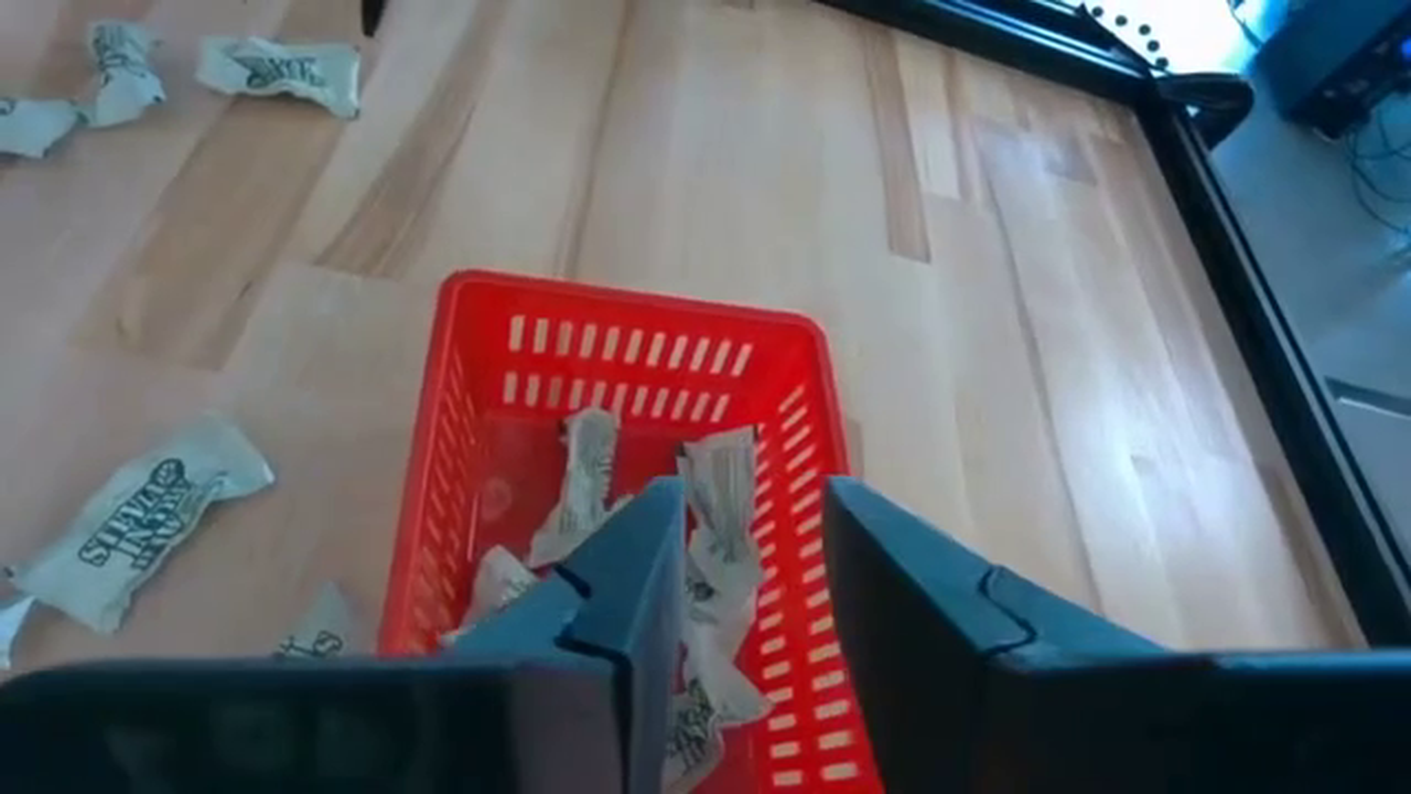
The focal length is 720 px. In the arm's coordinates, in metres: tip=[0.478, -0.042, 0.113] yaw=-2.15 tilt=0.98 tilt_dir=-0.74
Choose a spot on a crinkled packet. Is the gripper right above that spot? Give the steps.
Crinkled packet: at (36, 120)
Spot straight below the gripper: (637, 688)
Gap right in the picture ≈ -0.216 m
Gap up in the picture ≈ 0.161 m
Picture right, in the arm's axes = (cos(yaw), sin(yaw)) = (cos(-2.15), sin(-2.15)) = (-0.547, -0.837)
Picture up, in the arm's axes = (-sin(yaw), cos(yaw)) = (0.837, -0.547)
Move = gap right × picture right + gap up × picture up = -0.216 × (-0.547, -0.837) + 0.161 × (0.837, -0.547) = (0.253, 0.093) m
Target = tip + move = (0.478, -0.042) + (0.253, 0.093) = (0.731, 0.051) m
Length of the move = √(0.253² + 0.093²) = 0.270 m
Lined up (within 0.02 m)? 0.270 ≥ 0.02, so no
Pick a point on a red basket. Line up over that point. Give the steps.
Red basket: at (697, 367)
Spot straight below the gripper: (637, 688)
Gap right in the picture ≈ 0.008 m
Gap up in the picture ≈ 0.089 m
Picture right, in the arm's axes = (cos(yaw), sin(yaw)) = (cos(-2.15), sin(-2.15)) = (-0.547, -0.837)
Picture up, in the arm's axes = (-sin(yaw), cos(yaw)) = (0.837, -0.547)
Move = gap right × picture right + gap up × picture up = 0.008 × (-0.547, -0.837) + 0.089 × (0.837, -0.547) = (0.070, -0.055) m
Target = tip + move = (0.478, -0.042) + (0.070, -0.055) = (0.548, -0.097) m
Length of the move = √(0.070² + (-0.055)²) = 0.089 m
Lined up before the move (within 0.02 m)? 0.089 ≥ 0.02, so no
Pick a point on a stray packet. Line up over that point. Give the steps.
Stray packet: at (84, 574)
Spot straight below the gripper: (637, 688)
Gap right in the picture ≈ -0.141 m
Gap up in the picture ≈ 0.014 m
Picture right, in the arm's axes = (cos(yaw), sin(yaw)) = (cos(-2.15), sin(-2.15)) = (-0.547, -0.837)
Picture up, in the arm's axes = (-sin(yaw), cos(yaw)) = (0.837, -0.547)
Move = gap right × picture right + gap up × picture up = -0.141 × (-0.547, -0.837) + 0.014 × (0.837, -0.547) = (0.089, 0.110) m
Target = tip + move = (0.478, -0.042) + (0.089, 0.110) = (0.567, 0.068) m
Length of the move = √(0.089² + 0.110²) = 0.141 m
Lined up before the move (within 0.02 m)? 0.141 ≥ 0.02, so no
